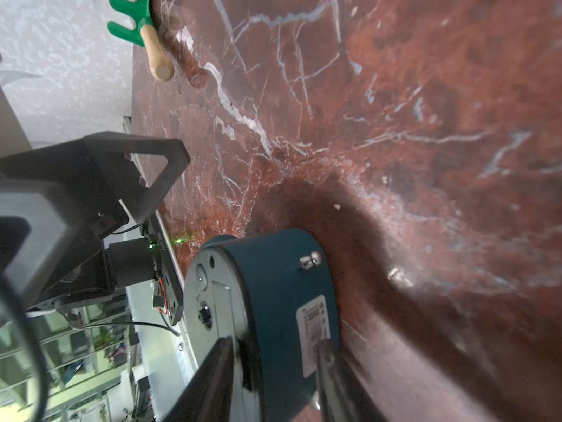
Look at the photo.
the barcode label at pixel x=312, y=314 left/right from fingers:
right 17 mm
the barcode label along-axis offset from the jaw tips:
13 mm
